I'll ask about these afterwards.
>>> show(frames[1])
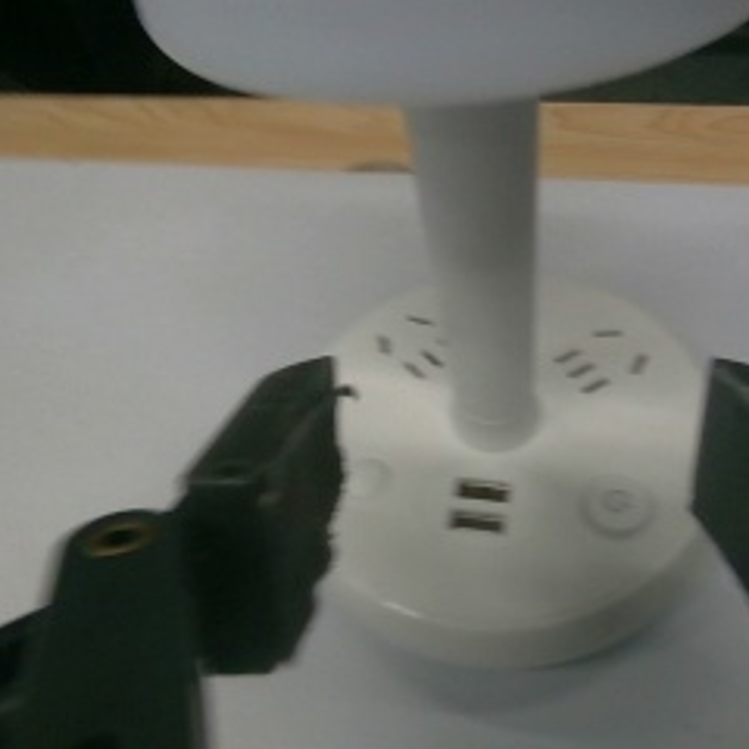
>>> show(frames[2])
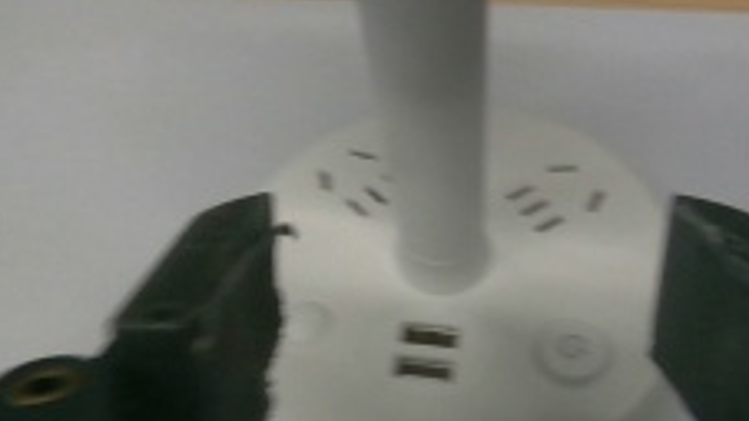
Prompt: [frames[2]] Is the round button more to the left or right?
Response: right

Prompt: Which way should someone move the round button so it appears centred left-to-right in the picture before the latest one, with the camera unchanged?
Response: left

